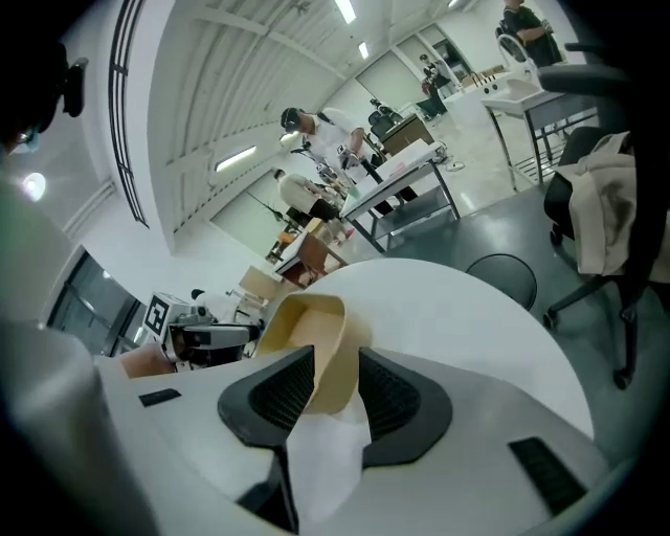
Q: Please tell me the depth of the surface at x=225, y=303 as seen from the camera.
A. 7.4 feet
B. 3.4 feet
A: A. 7.4 feet
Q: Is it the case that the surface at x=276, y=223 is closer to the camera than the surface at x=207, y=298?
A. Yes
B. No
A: B. No
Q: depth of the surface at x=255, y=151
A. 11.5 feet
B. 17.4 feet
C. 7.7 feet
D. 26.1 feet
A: A. 11.5 feet
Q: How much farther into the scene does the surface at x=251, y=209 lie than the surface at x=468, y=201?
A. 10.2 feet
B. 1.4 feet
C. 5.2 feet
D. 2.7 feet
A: A. 10.2 feet
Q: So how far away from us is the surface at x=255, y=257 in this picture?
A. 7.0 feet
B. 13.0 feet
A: B. 13.0 feet
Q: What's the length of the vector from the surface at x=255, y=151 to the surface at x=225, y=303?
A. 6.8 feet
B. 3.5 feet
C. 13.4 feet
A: C. 13.4 feet
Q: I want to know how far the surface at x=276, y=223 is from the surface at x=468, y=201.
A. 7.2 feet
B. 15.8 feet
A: B. 15.8 feet
